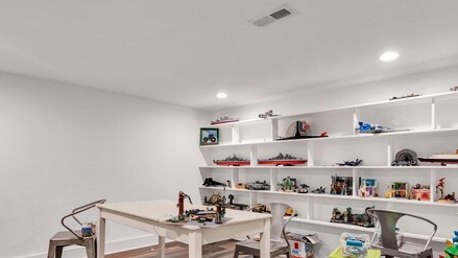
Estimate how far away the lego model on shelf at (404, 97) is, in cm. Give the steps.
Edge pixels: (389, 99), (420, 94)
Real size ≈ 35.2 cm
Apparent size = √((420 − 389)² + (99 − 94)²) = 31 px
Focal length ≈ 310 px
Distance from the camera = focal length × real size / apparent size = 310 × 35.2 / 31 = 352.0 cm
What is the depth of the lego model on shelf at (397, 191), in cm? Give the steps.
Edge pixels: (385, 192), (408, 192)
Real size ≈ 27.2 cm
Apparent size = 408 − 385 = 23 px
Distance from the camera = focal length × real size / apparent size = 310 × 27.2 / 23 = 366.6 cm
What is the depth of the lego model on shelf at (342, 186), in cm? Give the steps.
Edge pixels: (330, 185), (353, 185)
Real size ≈ 29.5 cm
Apparent size = 353 − 330 = 23 px
Distance from the camera = focal length × real size / apparent size = 310 × 29.5 / 23 = 397.6 cm
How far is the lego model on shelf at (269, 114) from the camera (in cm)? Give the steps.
Edge pixels: (259, 118), (276, 113)
Real size ≈ 27.3 cm
Apparent size = √((276 − 259)² + (118 − 113)²) = 18 px
Distance from the camera = focal length × real size / apparent size = 310 × 27.3 / 18 = 470.2 cm
